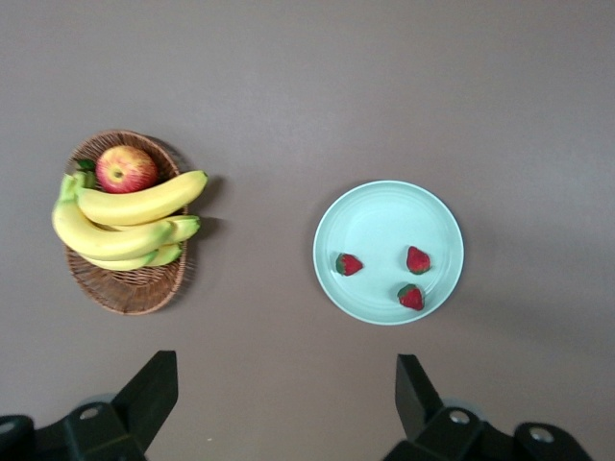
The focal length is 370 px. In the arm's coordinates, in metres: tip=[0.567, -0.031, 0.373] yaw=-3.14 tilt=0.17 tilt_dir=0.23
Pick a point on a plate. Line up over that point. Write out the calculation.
Plate: at (381, 218)
Going straight down, the gripper lands at: (346, 245)
Error right in the picture ≈ 0.048 m
Error up in the picture ≈ 0.038 m
Picture right, in the arm's axes = (cos(yaw), sin(yaw)) = (cos(-3.14), sin(-3.14)) = (-1.000, -0.002)
Picture up, in the arm's axes = (-sin(yaw), cos(yaw)) = (0.002, -1.000)
Move = error right × picture right + error up × picture up = 0.048 × (-1.000, -0.002) + 0.038 × (0.002, -1.000) = (-0.048, -0.038) m
Target = tip + move = (0.567, -0.031) + (-0.048, -0.038) = (0.519, -0.069) m
Length of the move = √((-0.048)² + (-0.038)²) = 0.061 m
Lined up already (within 0.02 m)? 0.061 ≥ 0.02, so no
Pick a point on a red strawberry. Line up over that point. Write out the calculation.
Red strawberry: at (410, 297)
Going straight down, the gripper lands at: (346, 245)
Error right in the picture ≈ 0.088 m
Error up in the picture ≈ -0.067 m
Picture right, in the arm's axes = (cos(yaw), sin(yaw)) = (cos(-3.14), sin(-3.14)) = (-1.000, -0.002)
Picture up, in the arm's axes = (-sin(yaw), cos(yaw)) = (0.002, -1.000)
Move = error right × picture right + error up × picture up = 0.088 × (-1.000, -0.002) + (-0.067) × (0.002, -1.000) = (-0.088, 0.067) m
Target = tip + move = (0.567, -0.031) + (-0.088, 0.067) = (0.479, 0.036) m
Length of the move = √((-0.088)² + 0.067²) = 0.111 m
Lined up already (within 0.02 m)? 0.111 ≥ 0.02, so no
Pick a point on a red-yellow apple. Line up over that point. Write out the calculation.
Red-yellow apple: at (125, 168)
Going straight down, the gripper lands at: (346, 245)
Error right in the picture ≈ -0.290 m
Error up in the picture ≈ 0.112 m
Picture right, in the arm's axes = (cos(yaw), sin(yaw)) = (cos(-3.14), sin(-3.14)) = (-1.000, -0.002)
Picture up, in the arm's axes = (-sin(yaw), cos(yaw)) = (0.002, -1.000)
Move = error right × picture right + error up × picture up = -0.290 × (-1.000, -0.002) + 0.112 × (0.002, -1.000) = (0.290, -0.111) m
Target = tip + move = (0.567, -0.031) + (0.290, -0.111) = (0.857, -0.142) m
Length of the move = √(0.290² + (-0.111)²) = 0.311 m
Lined up already (within 0.02 m)? 0.311 ≥ 0.02, so no
